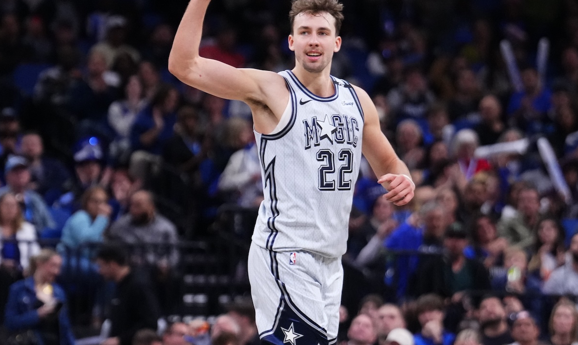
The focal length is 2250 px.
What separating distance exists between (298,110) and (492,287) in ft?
35.1

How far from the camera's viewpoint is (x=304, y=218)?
34.6 feet

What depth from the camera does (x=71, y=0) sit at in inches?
1164

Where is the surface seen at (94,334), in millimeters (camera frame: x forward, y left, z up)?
(20663, 1786, -1483)

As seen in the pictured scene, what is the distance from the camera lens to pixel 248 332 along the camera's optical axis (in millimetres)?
18818

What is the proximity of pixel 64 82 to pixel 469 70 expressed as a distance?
606 centimetres

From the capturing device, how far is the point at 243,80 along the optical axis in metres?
10.4

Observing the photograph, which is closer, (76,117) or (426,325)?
(426,325)

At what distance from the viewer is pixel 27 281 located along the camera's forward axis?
19255 mm

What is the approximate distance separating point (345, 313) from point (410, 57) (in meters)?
11.3

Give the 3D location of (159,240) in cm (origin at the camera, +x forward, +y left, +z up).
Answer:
(2149, 123, -65)

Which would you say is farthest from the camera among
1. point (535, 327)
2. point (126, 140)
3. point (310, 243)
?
point (126, 140)

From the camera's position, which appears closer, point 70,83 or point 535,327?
point 535,327

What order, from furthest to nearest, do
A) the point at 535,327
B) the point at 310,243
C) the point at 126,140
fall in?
the point at 126,140 > the point at 535,327 > the point at 310,243

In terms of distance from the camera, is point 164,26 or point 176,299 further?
point 164,26

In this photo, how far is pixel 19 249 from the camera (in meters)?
20.3

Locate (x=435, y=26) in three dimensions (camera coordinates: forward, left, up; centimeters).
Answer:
(3330, -217, 216)

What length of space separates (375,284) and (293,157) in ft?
34.8

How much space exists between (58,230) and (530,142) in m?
7.27

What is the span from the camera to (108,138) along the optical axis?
25.1 meters

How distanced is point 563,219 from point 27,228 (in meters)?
6.36

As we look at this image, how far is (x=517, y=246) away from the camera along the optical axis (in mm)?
22127

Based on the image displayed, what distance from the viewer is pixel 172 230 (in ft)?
70.9
